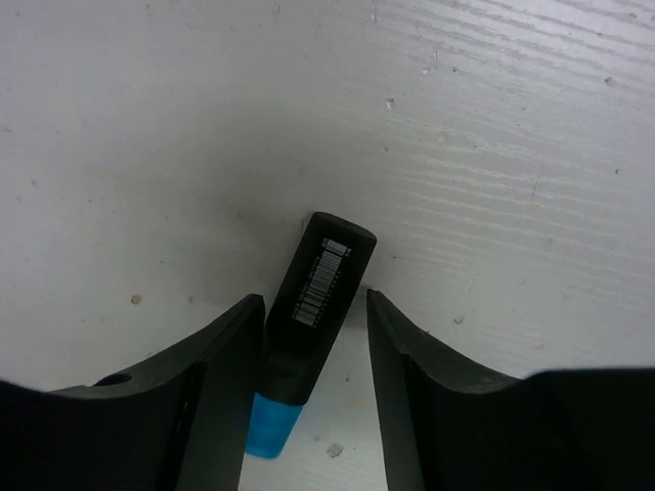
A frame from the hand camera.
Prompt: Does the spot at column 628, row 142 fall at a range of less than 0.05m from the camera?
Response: No

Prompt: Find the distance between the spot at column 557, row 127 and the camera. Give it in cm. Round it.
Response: The spot at column 557, row 127 sits about 12cm away.

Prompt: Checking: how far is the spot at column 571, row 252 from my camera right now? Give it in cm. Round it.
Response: I'd estimate 14cm.

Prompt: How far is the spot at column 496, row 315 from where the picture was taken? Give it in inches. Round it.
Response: The camera is 6in from the spot at column 496, row 315.

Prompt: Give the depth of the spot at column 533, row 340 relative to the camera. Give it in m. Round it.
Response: It's roughly 0.15m from the lens.

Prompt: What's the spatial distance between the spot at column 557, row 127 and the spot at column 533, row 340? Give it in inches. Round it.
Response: It's about 3in.

